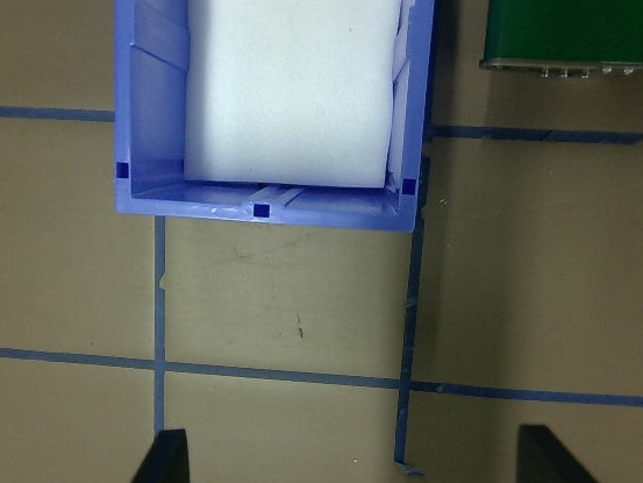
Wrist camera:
Q1. How far away does the point at <524, 45> sit from the point where this was shot? Round it. Reply in plain English.
A1. I'd estimate 0.39 m.

Q2. How far is the point at <161, 14> away from the point at <284, 189>? Round it. Reply in plain English.
A2. Close to 0.16 m.

Q3. How far is the point at <161, 14> from where the picture was taken? Round it. Reply in plain English.
A3. The camera is 0.38 m from the point at <161, 14>.

Q4. Depth to the point at <615, 421>, please. Round it. Reply in plain English.
A4. Estimated at 0.50 m.

